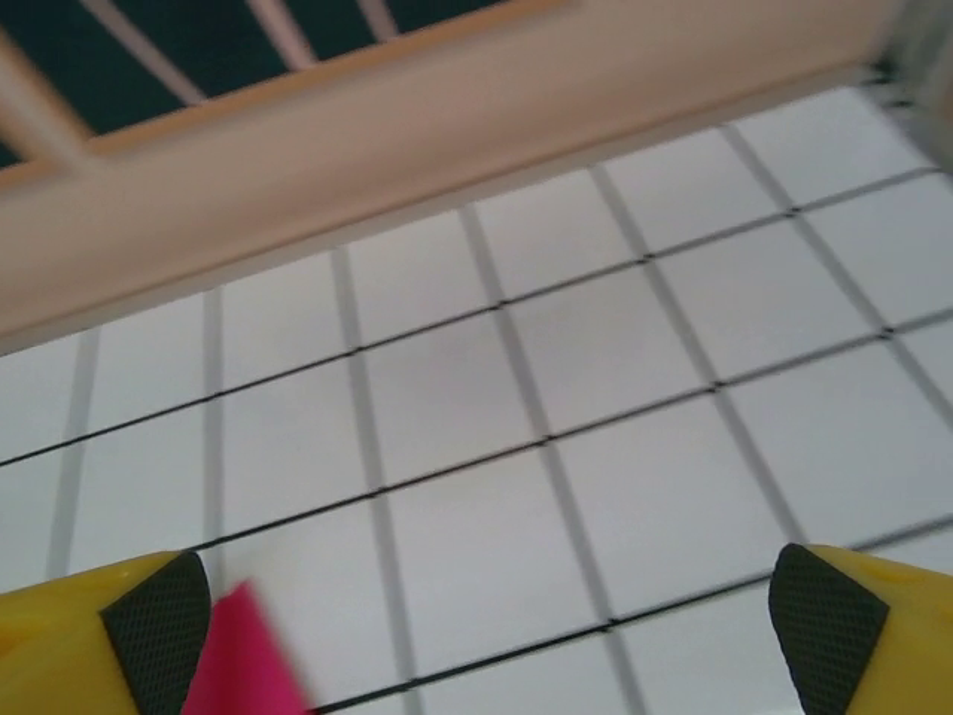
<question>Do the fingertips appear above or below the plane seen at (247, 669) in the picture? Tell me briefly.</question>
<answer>In the picture, the fingertips are above the plane seen at (247, 669).</answer>
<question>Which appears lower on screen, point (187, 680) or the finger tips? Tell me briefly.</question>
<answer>In the photo, point (187, 680) appears lower than the finger tips.</answer>
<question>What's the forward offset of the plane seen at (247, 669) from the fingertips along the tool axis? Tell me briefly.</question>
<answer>That'd be 129 mm.</answer>
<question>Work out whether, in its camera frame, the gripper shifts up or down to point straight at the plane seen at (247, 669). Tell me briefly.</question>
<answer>It has to go down to point at the plane seen at (247, 669).</answer>
